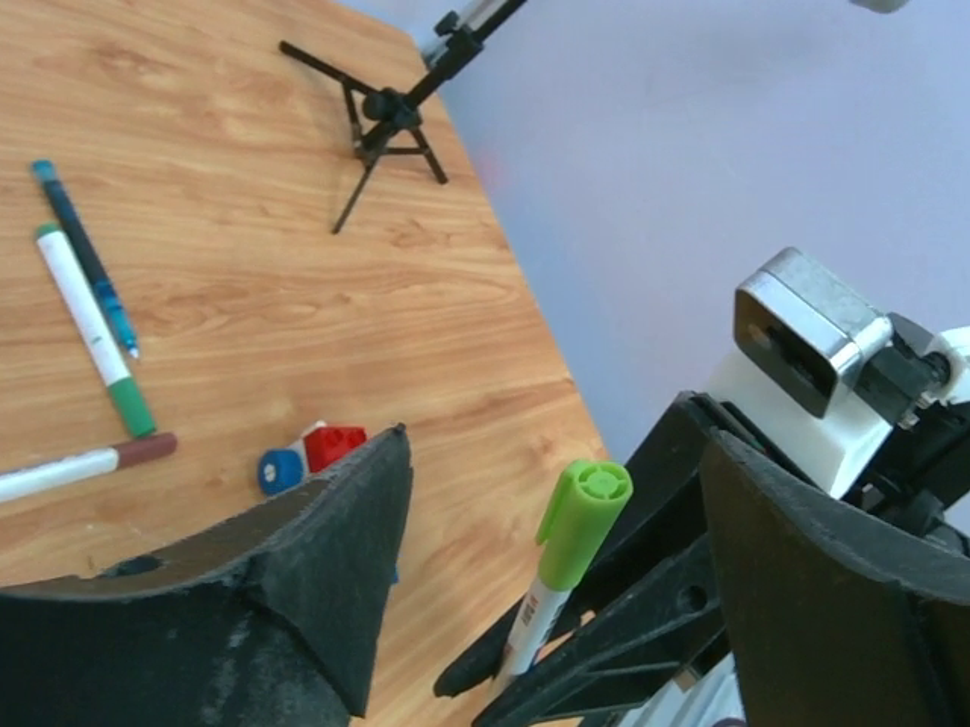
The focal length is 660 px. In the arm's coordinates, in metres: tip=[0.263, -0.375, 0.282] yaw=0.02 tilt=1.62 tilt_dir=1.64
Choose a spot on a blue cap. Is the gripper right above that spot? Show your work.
Blue cap: at (281, 470)
Where the gripper would land: (88, 689)
Error right in the picture ≈ 0.038 m
Error up in the picture ≈ 0.120 m
Picture right, in the arm's axes = (cos(yaw), sin(yaw)) = (cos(0.02), sin(0.02)) = (1.000, 0.020)
Picture up, in the arm's axes = (-sin(yaw), cos(yaw)) = (-0.020, 1.000)
Move = error right × picture right + error up × picture up = 0.038 × (1.000, 0.020) + 0.120 × (-0.020, 1.000) = (0.036, 0.121) m
Target = tip + move = (0.263, -0.375) + (0.036, 0.121) = (0.299, -0.254) m
Length of the move = √(0.036² + 0.121²) = 0.126 m
Lined up (within 0.02 m)? 0.126 ≥ 0.02, so no
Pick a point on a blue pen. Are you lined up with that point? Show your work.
Blue pen: at (44, 173)
Where the gripper would land: (88, 689)
Error right in the picture ≈ -0.135 m
Error up in the picture ≈ 0.230 m
Picture right, in the arm's axes = (cos(yaw), sin(yaw)) = (cos(0.02), sin(0.02)) = (1.000, 0.020)
Picture up, in the arm's axes = (-sin(yaw), cos(yaw)) = (-0.020, 1.000)
Move = error right × picture right + error up × picture up = -0.135 × (1.000, 0.020) + 0.230 × (-0.020, 1.000) = (-0.140, 0.227) m
Target = tip + move = (0.263, -0.375) + (-0.140, 0.227) = (0.123, -0.148) m
Length of the move = √((-0.140)² + 0.227²) = 0.267 m
Lined up (within 0.02 m)? 0.267 ≥ 0.02, so no
